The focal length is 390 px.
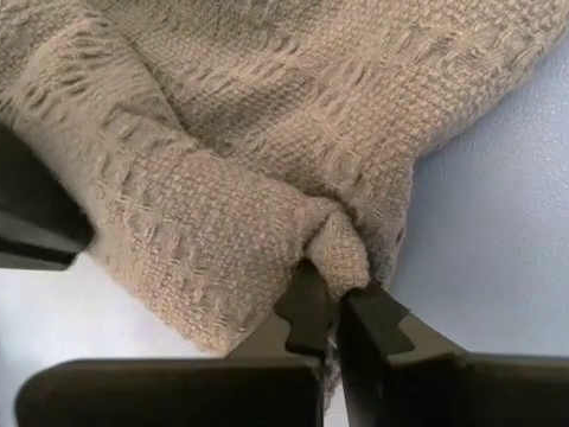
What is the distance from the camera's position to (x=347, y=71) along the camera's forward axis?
0.341ft

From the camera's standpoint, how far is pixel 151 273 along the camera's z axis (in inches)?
4.17

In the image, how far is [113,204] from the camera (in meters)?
0.11

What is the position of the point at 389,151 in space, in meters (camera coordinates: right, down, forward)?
(0.027, -0.016, 0.097)

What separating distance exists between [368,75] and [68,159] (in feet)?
0.28

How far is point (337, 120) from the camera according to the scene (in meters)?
0.10

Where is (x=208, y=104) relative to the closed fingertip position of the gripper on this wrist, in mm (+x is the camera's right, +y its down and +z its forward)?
(-33, -51, 4)

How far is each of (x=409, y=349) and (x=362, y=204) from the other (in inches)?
1.81

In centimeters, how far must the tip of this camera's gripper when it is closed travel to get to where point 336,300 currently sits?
2.2

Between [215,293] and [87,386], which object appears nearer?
[87,386]

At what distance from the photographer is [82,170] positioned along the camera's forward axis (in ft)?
0.36

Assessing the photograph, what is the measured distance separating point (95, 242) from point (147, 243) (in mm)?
19

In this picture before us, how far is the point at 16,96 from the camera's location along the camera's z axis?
0.11 metres

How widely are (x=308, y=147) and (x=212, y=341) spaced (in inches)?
2.33

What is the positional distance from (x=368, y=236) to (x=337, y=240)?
1.1 cm

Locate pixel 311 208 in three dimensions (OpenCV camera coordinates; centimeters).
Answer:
(0.7, -0.1, 9.7)

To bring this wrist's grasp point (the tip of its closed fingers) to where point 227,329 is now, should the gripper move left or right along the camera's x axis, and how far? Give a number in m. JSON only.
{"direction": "left", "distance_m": 0.027}

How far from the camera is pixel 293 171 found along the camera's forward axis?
0.347 ft

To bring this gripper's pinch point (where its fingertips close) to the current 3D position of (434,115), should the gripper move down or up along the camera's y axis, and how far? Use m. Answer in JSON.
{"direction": "up", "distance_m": 0.043}

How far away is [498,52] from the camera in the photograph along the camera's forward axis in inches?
3.46

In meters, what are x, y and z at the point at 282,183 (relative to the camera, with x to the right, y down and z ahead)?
(0.000, -0.008, 0.103)

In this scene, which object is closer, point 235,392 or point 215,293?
point 235,392

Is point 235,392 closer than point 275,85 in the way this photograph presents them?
Yes

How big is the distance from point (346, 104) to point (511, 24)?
4.1 centimetres

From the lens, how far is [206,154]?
0.348 ft
